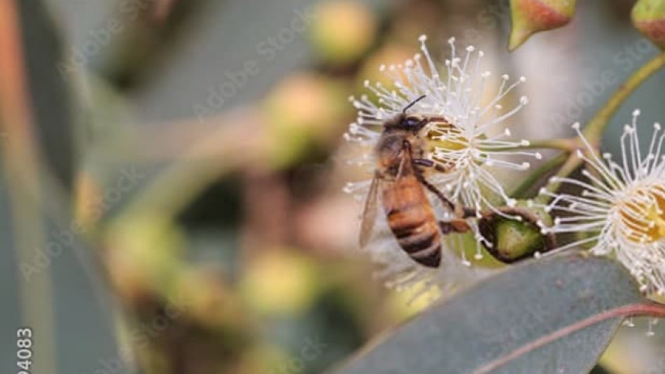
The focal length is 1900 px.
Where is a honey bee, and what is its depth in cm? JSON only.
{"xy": [409, 191], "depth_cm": 16.3}
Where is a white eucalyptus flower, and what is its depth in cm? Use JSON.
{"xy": [448, 148], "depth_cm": 16.7}
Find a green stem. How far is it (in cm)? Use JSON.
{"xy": [627, 92], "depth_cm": 15.8}
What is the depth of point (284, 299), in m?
0.23
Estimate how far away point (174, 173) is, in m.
0.23
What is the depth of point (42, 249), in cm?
18.8
